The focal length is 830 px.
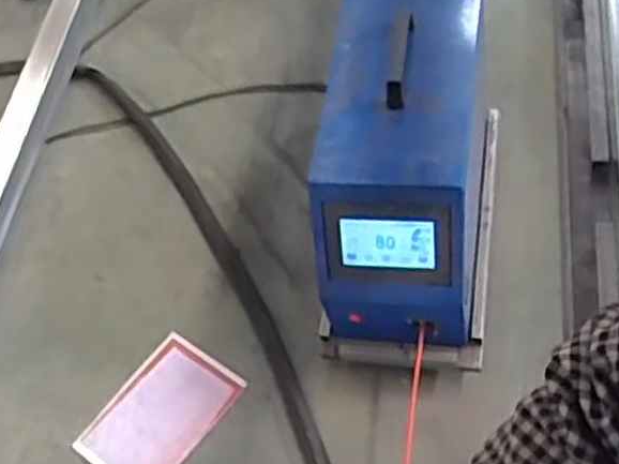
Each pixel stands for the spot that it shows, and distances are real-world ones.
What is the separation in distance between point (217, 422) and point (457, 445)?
1.442 feet

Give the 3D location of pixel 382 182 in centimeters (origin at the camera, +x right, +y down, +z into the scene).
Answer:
(11.5, -7.7, 130.6)

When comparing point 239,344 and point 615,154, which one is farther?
point 239,344

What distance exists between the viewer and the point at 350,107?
1398mm

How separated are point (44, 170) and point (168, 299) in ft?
1.58

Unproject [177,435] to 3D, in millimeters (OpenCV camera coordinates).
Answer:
(-246, 379, 1556)

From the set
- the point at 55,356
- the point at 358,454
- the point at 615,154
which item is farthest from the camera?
the point at 55,356

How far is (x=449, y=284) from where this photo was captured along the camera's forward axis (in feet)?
4.54

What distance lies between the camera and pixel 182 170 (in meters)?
1.91

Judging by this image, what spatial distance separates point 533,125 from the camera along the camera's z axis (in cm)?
169.8

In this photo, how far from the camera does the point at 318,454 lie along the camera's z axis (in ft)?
4.88

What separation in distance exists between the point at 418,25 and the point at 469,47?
250 mm

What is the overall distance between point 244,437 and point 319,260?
1.241 ft

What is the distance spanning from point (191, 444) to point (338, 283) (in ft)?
1.37

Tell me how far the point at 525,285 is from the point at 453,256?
0.877 ft

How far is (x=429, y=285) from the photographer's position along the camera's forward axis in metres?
1.38

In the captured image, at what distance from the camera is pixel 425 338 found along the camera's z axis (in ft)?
4.75

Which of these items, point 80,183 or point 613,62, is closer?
point 613,62

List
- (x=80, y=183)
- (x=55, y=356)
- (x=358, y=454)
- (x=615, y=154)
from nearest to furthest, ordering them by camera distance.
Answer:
(x=615, y=154)
(x=358, y=454)
(x=55, y=356)
(x=80, y=183)

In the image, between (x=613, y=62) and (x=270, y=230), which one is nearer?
(x=613, y=62)

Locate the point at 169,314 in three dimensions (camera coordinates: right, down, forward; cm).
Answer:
(-28.0, 16.6, 168.6)

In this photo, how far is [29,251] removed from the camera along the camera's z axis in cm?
179.6

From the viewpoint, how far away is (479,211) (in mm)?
1604
